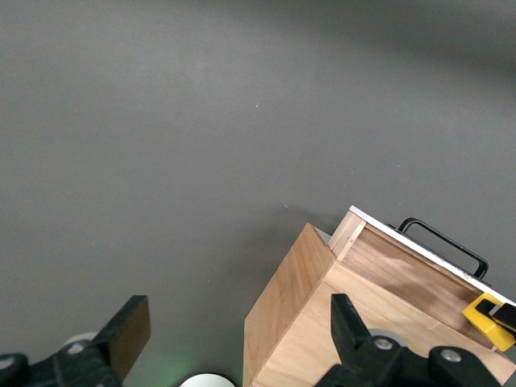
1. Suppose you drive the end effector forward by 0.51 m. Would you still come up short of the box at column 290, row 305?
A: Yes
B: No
B
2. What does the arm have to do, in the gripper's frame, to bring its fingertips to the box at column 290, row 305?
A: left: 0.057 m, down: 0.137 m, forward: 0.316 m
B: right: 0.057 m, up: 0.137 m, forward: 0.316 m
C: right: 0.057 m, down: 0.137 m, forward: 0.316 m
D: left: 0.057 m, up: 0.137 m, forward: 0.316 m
C
